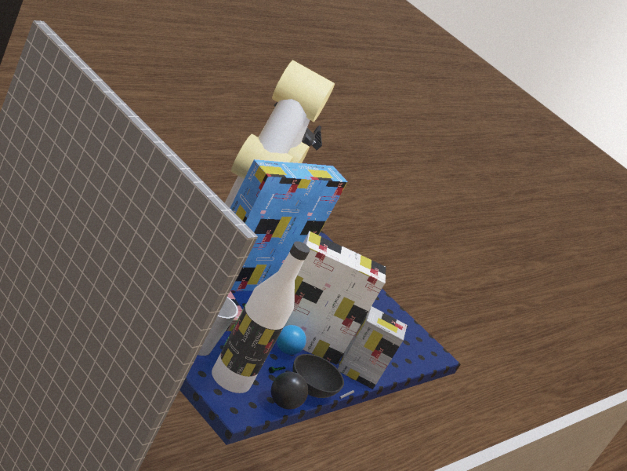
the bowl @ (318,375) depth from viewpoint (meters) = 2.14
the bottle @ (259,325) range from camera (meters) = 1.92
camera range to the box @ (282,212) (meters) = 2.19
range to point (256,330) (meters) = 1.93
